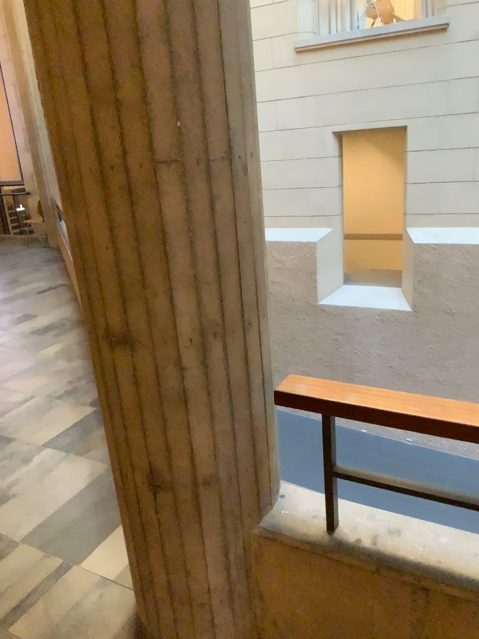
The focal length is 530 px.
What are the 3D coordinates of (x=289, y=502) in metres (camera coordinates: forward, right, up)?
(1.66, 0.16, -0.59)

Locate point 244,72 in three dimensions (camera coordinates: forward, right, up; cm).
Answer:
(127, 1, 57)

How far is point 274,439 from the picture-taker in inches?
65.3

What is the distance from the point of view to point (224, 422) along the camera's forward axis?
1438mm

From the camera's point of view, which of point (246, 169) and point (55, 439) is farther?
point (55, 439)

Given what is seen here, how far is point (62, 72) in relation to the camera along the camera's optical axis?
119 centimetres

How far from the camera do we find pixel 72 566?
2109mm

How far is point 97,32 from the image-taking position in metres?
1.11

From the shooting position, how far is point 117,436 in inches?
59.1

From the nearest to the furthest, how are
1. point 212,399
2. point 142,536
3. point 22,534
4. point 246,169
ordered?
point 246,169 < point 212,399 < point 142,536 < point 22,534

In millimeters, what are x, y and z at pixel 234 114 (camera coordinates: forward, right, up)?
(1250, -9, 466)

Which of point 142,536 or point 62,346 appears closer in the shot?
point 142,536

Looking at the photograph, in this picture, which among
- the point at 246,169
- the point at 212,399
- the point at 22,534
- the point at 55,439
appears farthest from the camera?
the point at 55,439

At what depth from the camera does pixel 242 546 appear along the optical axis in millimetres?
1585

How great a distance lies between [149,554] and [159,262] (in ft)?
2.99

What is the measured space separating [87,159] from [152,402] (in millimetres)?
624

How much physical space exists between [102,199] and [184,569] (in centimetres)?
109

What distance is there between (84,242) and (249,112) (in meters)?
0.52

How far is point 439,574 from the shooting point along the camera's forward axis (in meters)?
1.36

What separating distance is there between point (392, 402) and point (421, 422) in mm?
85

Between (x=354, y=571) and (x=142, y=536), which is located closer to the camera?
(x=354, y=571)

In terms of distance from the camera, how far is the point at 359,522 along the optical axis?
156 centimetres

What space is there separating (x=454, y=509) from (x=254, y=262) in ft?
2.99
